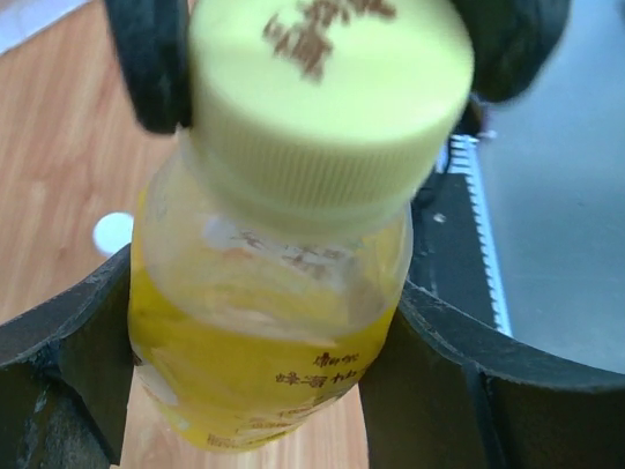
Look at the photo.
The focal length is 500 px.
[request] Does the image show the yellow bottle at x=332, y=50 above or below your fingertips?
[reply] above
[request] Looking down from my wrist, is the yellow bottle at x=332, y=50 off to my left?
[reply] no
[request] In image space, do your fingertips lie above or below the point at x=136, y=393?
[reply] above
